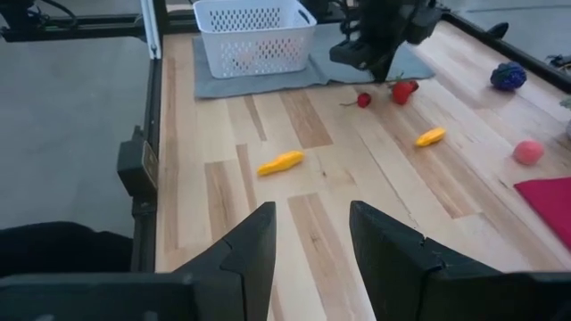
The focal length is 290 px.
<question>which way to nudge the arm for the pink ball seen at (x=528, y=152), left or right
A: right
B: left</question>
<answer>A: right</answer>
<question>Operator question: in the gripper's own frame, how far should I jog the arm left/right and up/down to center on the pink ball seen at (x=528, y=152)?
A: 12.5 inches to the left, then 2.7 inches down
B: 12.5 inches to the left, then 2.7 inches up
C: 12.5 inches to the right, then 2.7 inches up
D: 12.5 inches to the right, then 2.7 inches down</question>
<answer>D: 12.5 inches to the right, then 2.7 inches down</answer>
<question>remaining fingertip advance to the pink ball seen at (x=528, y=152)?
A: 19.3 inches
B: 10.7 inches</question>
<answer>B: 10.7 inches</answer>
